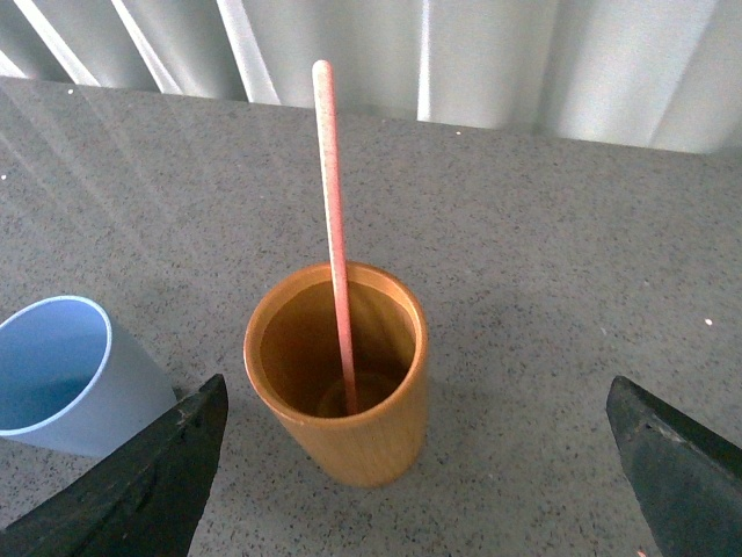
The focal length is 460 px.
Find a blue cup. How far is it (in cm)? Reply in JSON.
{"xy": [65, 383], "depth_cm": 29.7}
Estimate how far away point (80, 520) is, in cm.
6.1
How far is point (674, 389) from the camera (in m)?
0.303
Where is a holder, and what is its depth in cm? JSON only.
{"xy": [348, 447], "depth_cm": 20.4}
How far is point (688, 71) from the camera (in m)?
0.362
